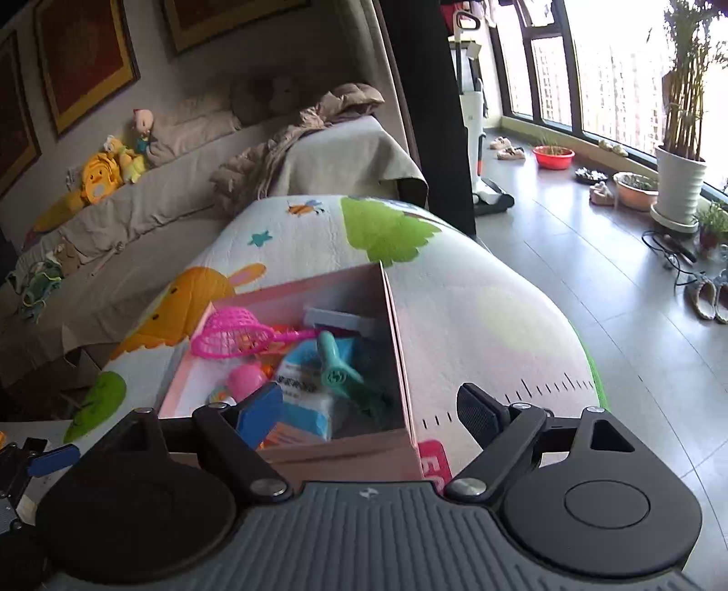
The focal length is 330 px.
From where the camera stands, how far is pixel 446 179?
4.339 feet

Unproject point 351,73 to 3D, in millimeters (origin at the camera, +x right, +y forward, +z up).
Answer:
(-58, 1034, 854)

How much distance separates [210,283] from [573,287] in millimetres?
1209

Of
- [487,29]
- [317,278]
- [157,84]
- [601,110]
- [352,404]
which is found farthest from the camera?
[487,29]

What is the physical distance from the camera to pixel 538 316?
1.074ft

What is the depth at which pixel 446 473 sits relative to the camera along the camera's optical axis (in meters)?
0.216

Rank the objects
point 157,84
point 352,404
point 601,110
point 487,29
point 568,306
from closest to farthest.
point 352,404
point 568,306
point 157,84
point 601,110
point 487,29

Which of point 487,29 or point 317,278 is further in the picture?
point 487,29

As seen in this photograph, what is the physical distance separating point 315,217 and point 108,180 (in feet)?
5.033

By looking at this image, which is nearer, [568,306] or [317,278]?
[317,278]

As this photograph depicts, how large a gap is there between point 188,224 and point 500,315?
122.3cm

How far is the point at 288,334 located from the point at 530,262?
1257mm

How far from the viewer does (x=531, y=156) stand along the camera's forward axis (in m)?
2.456

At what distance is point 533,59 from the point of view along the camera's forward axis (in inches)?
92.39

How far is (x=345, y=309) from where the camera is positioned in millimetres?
354

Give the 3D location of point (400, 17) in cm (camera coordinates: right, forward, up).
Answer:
(11.6, 87.8, 102.4)

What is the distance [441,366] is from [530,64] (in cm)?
357.9

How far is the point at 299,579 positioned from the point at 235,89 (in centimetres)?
163.5

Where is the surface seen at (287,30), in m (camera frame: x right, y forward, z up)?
(-0.358, 1.113, 1.234)

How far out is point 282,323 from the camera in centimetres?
36.2

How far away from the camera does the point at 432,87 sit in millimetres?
1065

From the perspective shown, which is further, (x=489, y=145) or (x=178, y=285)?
(x=489, y=145)

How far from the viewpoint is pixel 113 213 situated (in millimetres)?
1315
